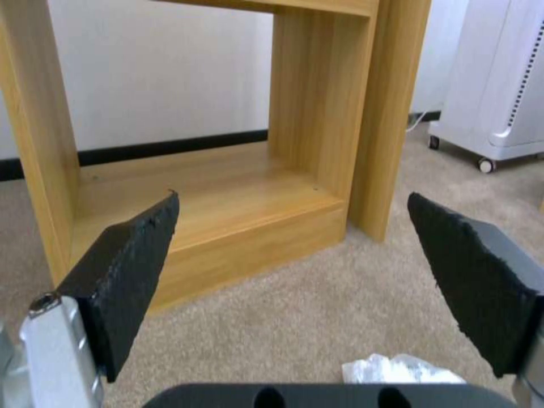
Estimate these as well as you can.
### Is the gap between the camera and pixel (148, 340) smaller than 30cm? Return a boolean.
False

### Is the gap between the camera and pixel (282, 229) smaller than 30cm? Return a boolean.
False

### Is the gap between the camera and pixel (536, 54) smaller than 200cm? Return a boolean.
True

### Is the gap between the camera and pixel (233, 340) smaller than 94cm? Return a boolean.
True

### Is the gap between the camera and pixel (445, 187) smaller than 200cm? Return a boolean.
True

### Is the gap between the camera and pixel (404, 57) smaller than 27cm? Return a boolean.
False

